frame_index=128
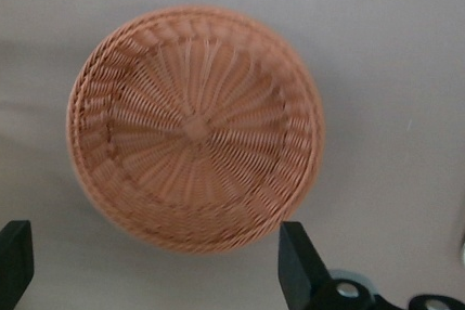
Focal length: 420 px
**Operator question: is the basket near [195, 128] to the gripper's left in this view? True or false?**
False

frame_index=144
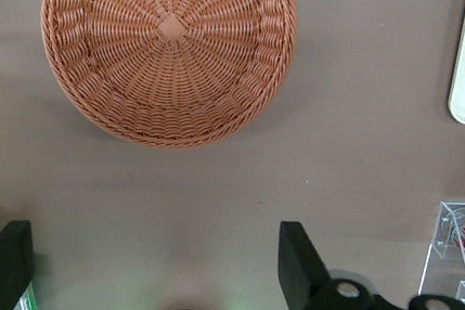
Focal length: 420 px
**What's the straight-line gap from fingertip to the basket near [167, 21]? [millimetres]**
About 380 mm

